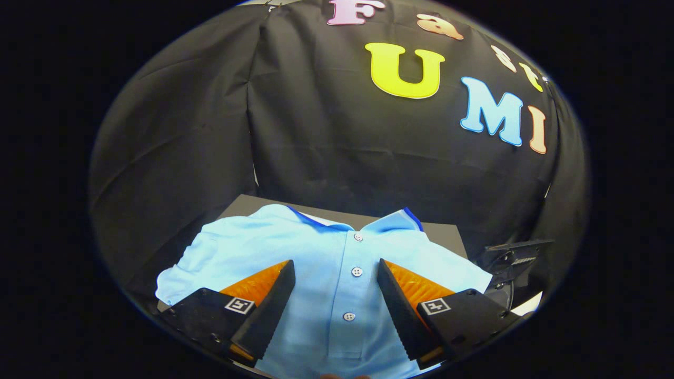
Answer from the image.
Prompt: Which is at less depth: the spot at pixel x=276, y=142 or the dark desk at x=448, y=234? Return JSON.
Response: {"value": "dark desk at x=448, y=234"}

Prompt: Can you tell how far the spot at pixel x=364, y=106 is from the camera, in mm? Return JSON.
Response: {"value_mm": 550}

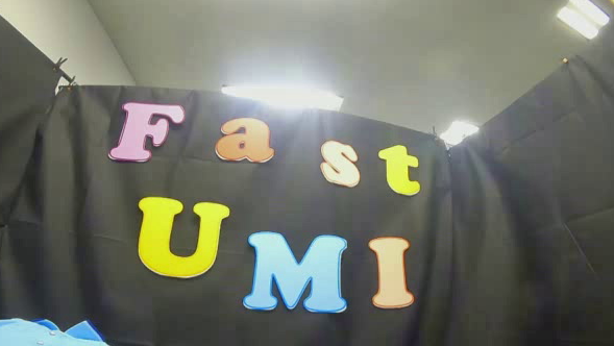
Prompt: Which is at less depth: the spot at pixel x=112, y=258 or the spot at pixel x=109, y=50? Return JSON.
Response: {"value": "spot at pixel x=112, y=258"}

Prompt: Can you tell how far the spot at pixel x=178, y=103 is from the camera, in mm? Return JSON.
Response: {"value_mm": 1310}

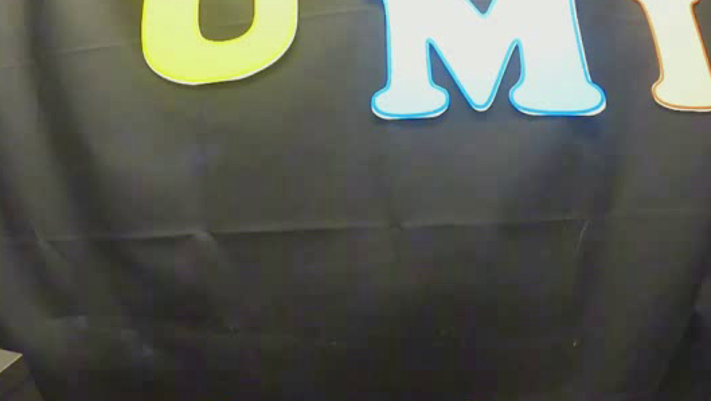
Prompt: Which is at less depth: the spot at pixel x=81, y=287 or the spot at pixel x=637, y=121? Return JSON.
Response: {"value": "spot at pixel x=637, y=121"}

Prompt: Can you tell how far the spot at pixel x=256, y=217 is from the camera, in mm? Return JSON.
Response: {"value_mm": 641}

